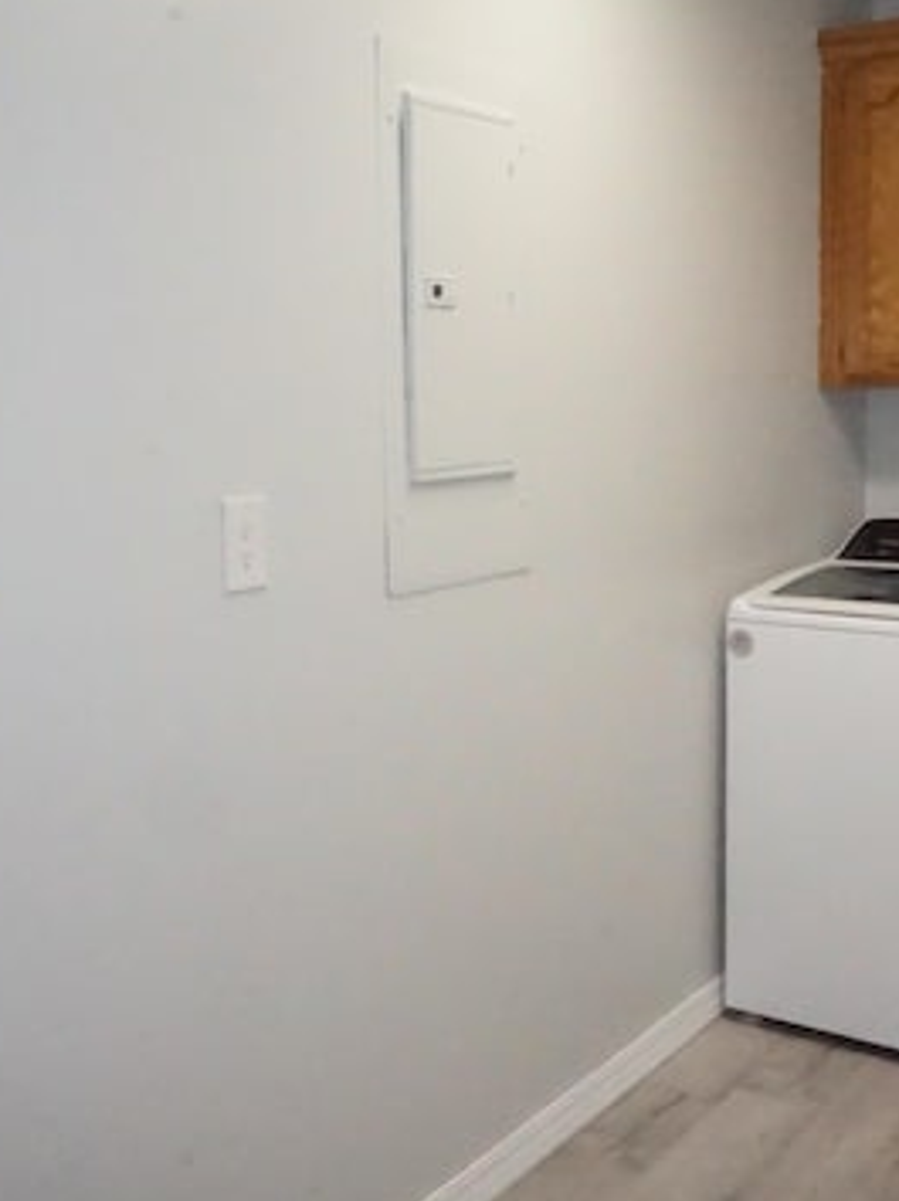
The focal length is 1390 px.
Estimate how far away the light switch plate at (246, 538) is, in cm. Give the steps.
Opposite edges: (242, 493), (245, 593)
True span: about 13.0 cm
Span in the image = sqrt((245 - 242)^2 + (593 - 493)^2) = 100 px
Depth = focal length * true span / span in the image = 1390 * 13.0 / 100 = 180.7 cm
